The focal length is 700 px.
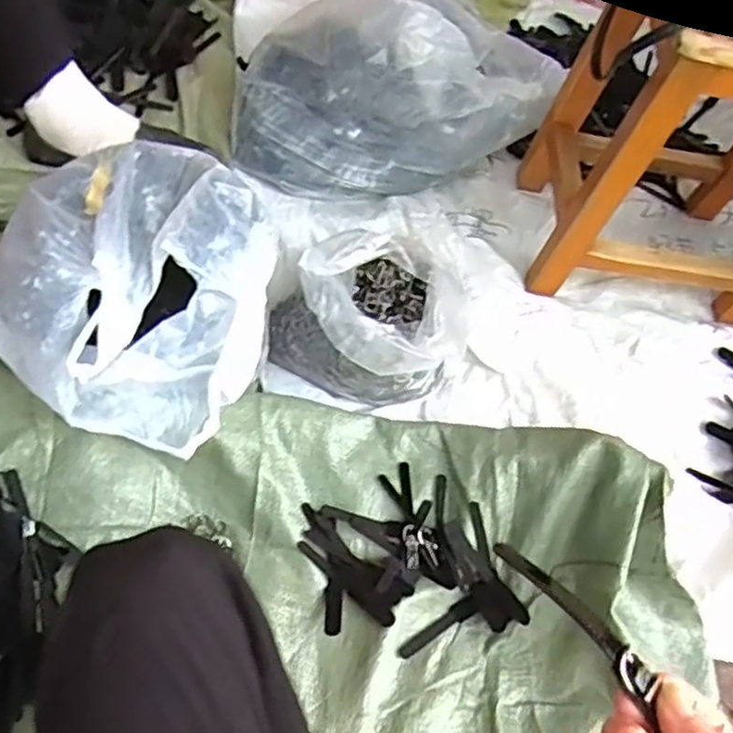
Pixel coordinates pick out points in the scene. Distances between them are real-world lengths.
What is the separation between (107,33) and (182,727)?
0.984 metres

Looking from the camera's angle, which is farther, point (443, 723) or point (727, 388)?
point (727, 388)

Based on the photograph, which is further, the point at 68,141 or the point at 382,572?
the point at 68,141

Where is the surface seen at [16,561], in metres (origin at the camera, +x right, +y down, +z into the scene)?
(-0.319, 0.177, 0.623)

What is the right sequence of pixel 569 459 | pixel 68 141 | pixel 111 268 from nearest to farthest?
pixel 111 268
pixel 569 459
pixel 68 141

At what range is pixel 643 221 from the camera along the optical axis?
1028 millimetres

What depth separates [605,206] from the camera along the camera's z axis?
79.5 cm

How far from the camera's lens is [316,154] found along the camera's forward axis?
0.889 meters

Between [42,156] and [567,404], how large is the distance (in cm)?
71.4

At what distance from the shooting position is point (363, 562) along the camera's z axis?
2.363 ft

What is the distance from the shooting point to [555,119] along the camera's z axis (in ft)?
3.023

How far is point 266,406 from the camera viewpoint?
733 millimetres

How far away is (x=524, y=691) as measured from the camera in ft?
2.274

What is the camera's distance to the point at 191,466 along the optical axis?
28.02 inches

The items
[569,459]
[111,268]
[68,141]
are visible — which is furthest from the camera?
[68,141]

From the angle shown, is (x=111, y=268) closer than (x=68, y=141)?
Yes

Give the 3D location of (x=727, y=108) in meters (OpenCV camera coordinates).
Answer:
(0.588, -0.420, 1.166)

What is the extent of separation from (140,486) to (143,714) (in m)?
0.396

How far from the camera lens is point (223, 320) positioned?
685 mm

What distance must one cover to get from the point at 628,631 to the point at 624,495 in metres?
0.125

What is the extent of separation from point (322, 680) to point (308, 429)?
0.804ft

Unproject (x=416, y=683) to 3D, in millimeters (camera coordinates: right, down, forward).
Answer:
(48, 306, 677)

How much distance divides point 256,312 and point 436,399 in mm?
261
